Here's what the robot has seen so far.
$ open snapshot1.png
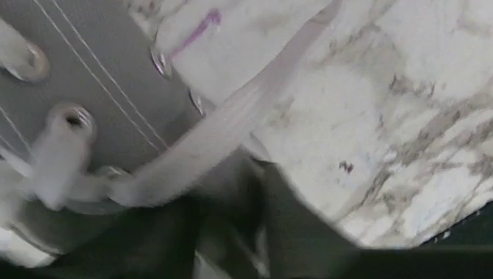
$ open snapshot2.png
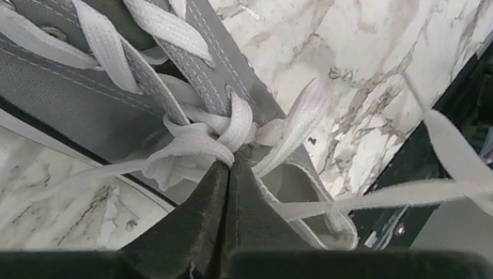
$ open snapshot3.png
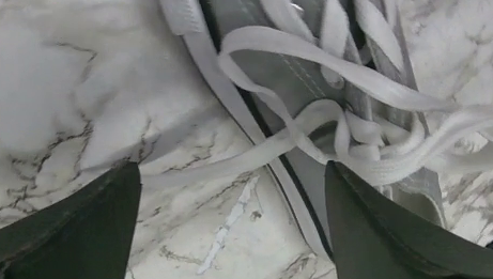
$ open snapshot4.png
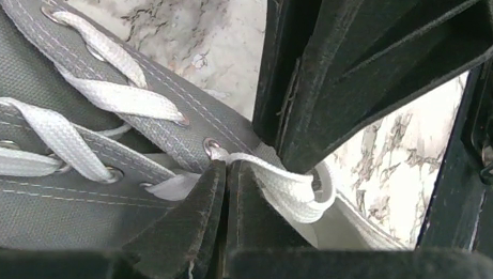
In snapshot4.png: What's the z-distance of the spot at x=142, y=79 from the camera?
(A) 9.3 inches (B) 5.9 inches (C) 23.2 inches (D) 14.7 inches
B
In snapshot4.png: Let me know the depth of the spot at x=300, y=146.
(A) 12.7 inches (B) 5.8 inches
B
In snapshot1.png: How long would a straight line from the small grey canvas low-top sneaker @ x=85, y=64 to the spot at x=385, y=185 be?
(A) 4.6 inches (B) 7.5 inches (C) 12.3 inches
B
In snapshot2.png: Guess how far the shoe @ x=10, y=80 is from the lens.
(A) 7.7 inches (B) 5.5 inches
B
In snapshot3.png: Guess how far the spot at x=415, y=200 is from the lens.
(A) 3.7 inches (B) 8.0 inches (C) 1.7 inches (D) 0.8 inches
B
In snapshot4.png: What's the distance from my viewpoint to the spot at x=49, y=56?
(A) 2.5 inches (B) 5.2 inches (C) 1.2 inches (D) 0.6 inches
B
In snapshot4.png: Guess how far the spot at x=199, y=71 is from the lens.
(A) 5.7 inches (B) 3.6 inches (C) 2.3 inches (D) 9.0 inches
D
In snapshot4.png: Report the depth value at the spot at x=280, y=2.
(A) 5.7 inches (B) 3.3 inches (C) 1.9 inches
A
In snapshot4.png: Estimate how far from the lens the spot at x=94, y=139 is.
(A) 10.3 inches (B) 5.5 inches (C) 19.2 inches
B
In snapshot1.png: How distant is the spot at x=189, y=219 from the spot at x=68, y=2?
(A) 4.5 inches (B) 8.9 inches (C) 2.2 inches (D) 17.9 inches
C
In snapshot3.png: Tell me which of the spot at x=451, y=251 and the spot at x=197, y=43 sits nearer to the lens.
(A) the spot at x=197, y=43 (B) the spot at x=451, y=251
B
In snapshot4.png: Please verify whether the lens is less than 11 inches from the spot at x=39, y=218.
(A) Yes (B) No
A
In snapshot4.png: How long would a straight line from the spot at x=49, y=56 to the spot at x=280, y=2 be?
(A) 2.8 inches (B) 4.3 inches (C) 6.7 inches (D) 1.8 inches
A
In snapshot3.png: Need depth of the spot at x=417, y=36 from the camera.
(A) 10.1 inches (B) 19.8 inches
A
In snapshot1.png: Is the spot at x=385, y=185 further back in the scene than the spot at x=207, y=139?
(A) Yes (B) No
A
